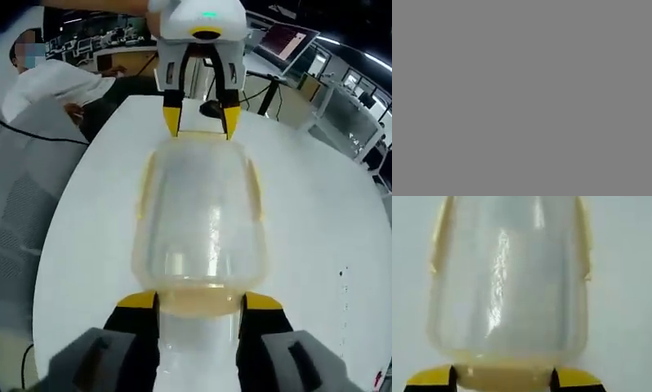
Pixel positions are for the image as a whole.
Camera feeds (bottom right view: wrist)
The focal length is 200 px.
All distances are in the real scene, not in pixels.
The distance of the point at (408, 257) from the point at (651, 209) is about 42 cm.
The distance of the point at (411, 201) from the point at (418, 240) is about 11 cm.
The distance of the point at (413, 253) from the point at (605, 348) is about 31 cm.
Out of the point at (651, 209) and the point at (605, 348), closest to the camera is the point at (605, 348).
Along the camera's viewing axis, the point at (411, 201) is 31 cm out.
